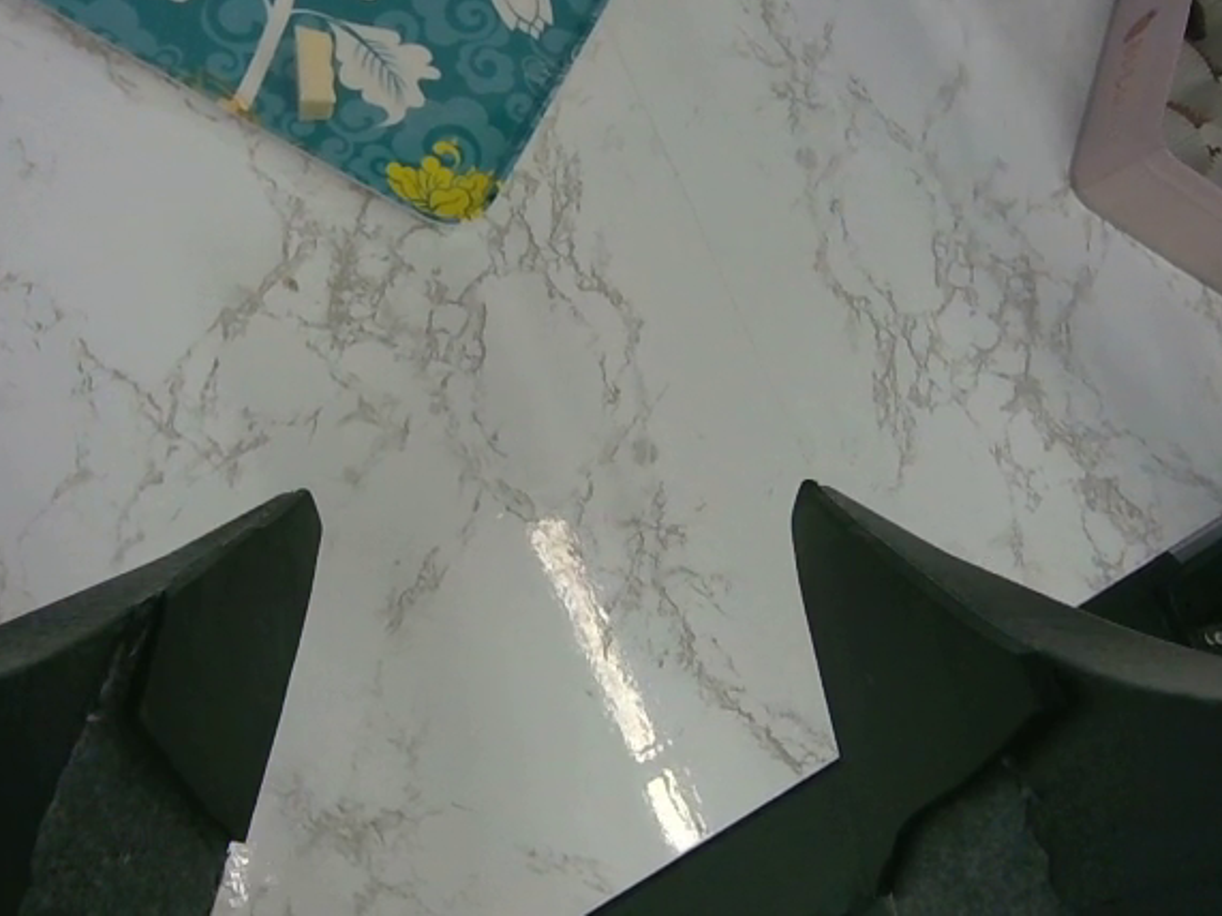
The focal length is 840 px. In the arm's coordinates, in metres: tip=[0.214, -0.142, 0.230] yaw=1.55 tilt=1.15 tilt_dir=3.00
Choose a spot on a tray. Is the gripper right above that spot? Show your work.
Tray: pixel (459, 28)
Spot straight below the gripper: (422, 577)
Offset right in the image ≈ 0.008 m
Offset up in the image ≈ 0.263 m
Image right, in the arm's axes = (cos(yaw), sin(yaw)) = (cos(1.55), sin(1.55)) = (0.021, 1.000)
Image up, in the arm's axes = (-sin(yaw), cos(yaw)) = (-1.000, 0.021)
Move = offset right × image right + offset up × image up = 0.008 × (0.021, 1.000) + 0.263 × (-1.000, 0.021) = (-0.263, 0.014) m
New position = tip + move = (0.214, -0.142) + (-0.263, 0.014) = (-0.049, -0.128) m
Distance to move = √((-0.263)² + 0.014²) = 0.263 m
Lined up (within 0.02 m)? 0.263 ≥ 0.02, so no
